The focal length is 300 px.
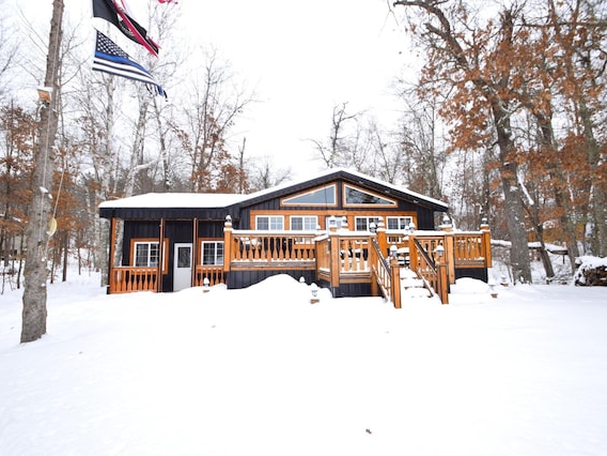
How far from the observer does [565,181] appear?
13.0 meters

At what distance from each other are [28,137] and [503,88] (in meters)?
20.6

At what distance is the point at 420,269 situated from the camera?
7193mm

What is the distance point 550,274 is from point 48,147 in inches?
945

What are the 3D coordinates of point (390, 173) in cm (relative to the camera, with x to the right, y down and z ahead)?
(765, -474, 2653)

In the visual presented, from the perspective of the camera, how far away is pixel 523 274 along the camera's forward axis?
1122 cm

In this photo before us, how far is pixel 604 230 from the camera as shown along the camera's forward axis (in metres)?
13.0

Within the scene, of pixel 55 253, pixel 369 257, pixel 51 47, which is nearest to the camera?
pixel 51 47

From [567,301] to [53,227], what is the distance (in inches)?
413

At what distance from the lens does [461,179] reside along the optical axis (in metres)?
25.1

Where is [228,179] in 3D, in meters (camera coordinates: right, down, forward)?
(-5.43, -3.50, 21.99)

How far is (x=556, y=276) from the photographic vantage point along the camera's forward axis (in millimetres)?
17167

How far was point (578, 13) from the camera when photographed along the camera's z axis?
856 cm

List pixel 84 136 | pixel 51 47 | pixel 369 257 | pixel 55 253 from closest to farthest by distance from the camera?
pixel 51 47 < pixel 369 257 < pixel 84 136 < pixel 55 253

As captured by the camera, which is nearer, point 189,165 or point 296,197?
point 296,197

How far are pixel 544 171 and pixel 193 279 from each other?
1358 cm

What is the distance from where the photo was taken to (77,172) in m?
16.3

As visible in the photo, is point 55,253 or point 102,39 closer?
point 102,39

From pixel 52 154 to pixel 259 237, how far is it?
518cm

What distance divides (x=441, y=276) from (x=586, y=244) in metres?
16.8

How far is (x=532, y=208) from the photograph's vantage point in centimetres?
1913

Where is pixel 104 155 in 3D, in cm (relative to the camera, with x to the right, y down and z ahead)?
(-943, -341, 1457)

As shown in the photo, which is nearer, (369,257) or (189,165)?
(369,257)
